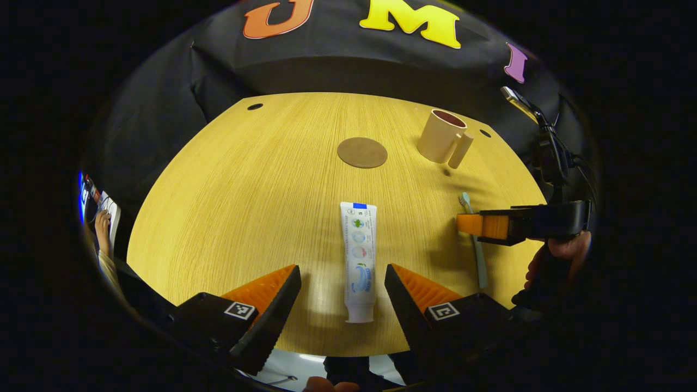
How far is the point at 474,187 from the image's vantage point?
0.283 m

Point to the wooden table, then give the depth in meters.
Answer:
(245,207), 0.224 meters

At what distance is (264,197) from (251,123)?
0.277 m

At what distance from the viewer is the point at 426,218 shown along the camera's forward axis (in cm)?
23.5

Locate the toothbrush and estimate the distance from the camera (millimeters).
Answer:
[478, 261], 189 millimeters

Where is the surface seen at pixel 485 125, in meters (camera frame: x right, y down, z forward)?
(0.601, -0.377, 0.510)

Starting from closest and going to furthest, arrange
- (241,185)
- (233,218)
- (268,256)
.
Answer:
(268,256), (233,218), (241,185)

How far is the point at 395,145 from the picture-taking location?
1.078ft

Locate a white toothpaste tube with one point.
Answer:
(358,256)

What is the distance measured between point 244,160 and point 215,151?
0.105 meters

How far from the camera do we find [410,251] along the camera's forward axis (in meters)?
0.205

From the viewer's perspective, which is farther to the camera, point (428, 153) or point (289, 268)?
point (428, 153)

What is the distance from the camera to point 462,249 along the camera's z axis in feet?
0.684

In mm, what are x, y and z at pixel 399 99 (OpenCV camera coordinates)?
(181, -408, 496)

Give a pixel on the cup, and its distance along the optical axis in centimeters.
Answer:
[440, 142], 26.4 centimeters

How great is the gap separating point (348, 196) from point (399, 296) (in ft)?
0.557

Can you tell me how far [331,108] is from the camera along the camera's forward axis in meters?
0.406

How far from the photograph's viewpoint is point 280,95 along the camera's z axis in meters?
0.467

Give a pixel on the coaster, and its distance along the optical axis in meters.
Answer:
(362, 152), 0.302 meters

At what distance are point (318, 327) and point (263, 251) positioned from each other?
4.89 inches

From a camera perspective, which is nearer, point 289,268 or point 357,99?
point 289,268

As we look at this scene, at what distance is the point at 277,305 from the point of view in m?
0.084
